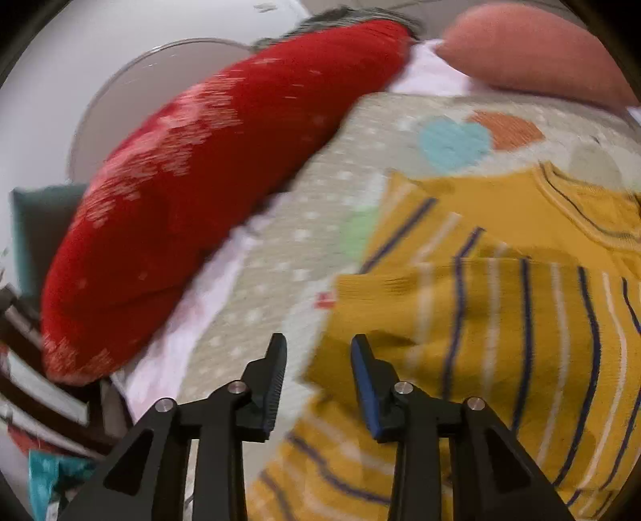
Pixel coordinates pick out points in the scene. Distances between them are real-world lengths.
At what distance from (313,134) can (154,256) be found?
0.283 m

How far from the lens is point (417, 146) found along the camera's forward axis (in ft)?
0.775

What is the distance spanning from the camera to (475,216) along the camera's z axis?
0.151 meters

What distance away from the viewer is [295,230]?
0.864 feet

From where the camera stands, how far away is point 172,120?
0.234 metres

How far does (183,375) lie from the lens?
258 millimetres

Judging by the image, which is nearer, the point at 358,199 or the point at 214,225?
the point at 358,199

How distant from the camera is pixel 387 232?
0.523 ft

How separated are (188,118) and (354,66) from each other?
302 millimetres

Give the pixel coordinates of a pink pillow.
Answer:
[533,52]

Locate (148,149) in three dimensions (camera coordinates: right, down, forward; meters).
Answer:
(-0.214, -0.162, 0.230)

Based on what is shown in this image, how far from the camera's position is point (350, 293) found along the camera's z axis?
0.140 m

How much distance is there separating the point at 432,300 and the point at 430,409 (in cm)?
7.1

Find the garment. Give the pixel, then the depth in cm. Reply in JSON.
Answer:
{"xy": [501, 321], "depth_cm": 9.7}

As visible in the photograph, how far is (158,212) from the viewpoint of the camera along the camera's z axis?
0.264m

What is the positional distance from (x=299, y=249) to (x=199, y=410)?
0.193 metres

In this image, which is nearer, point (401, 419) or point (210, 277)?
point (401, 419)

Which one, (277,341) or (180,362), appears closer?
(277,341)

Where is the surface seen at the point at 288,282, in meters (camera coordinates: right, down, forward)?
(-0.026, 0.006, 0.229)
